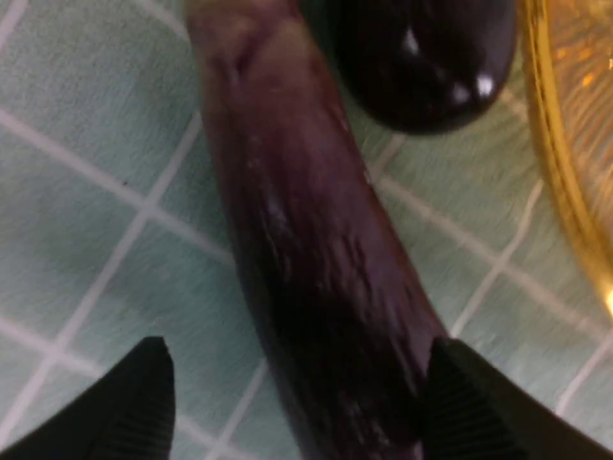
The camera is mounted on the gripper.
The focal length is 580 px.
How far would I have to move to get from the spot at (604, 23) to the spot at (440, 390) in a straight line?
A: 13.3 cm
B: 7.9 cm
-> A: 13.3 cm
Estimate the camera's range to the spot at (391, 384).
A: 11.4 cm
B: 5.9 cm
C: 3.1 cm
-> A: 11.4 cm
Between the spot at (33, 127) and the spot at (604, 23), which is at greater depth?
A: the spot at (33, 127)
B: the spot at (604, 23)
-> B: the spot at (604, 23)
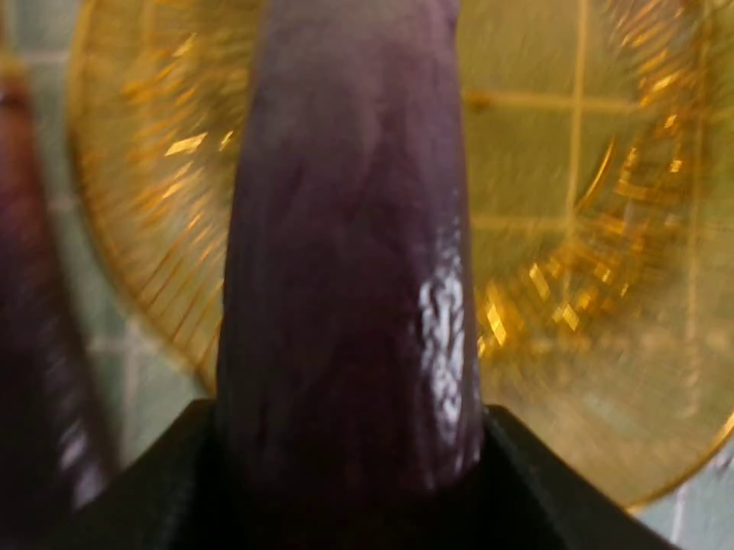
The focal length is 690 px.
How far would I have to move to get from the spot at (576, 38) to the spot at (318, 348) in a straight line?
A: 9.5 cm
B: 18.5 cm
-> B: 18.5 cm
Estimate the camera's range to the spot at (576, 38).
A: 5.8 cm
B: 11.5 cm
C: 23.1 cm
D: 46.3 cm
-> C: 23.1 cm
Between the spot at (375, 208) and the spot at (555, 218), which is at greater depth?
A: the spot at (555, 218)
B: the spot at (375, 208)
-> A: the spot at (555, 218)
